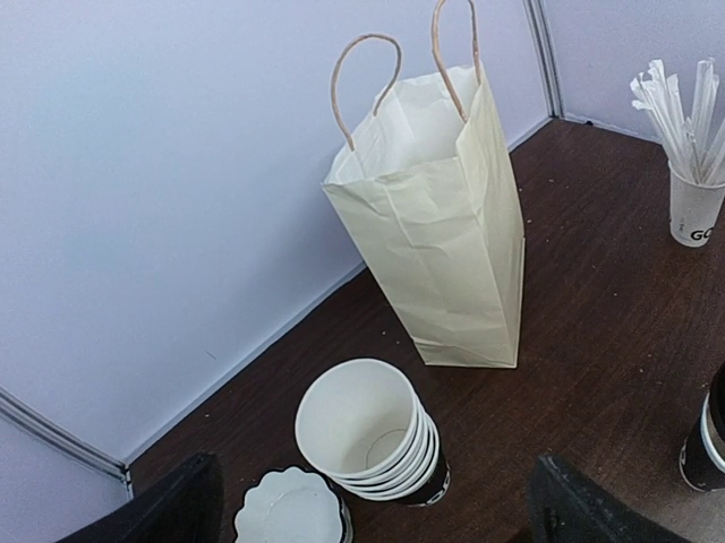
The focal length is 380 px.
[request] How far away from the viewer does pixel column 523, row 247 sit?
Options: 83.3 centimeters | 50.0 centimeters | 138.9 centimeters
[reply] 50.0 centimeters
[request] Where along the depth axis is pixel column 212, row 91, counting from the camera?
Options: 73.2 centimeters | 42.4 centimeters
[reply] 42.4 centimeters
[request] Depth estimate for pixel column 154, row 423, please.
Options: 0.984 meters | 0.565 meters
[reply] 0.565 meters
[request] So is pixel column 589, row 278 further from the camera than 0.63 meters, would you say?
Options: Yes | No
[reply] No
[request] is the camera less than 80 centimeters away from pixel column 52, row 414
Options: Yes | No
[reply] Yes
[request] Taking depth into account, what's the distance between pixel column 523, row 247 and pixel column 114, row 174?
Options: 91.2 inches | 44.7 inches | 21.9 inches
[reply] 21.9 inches
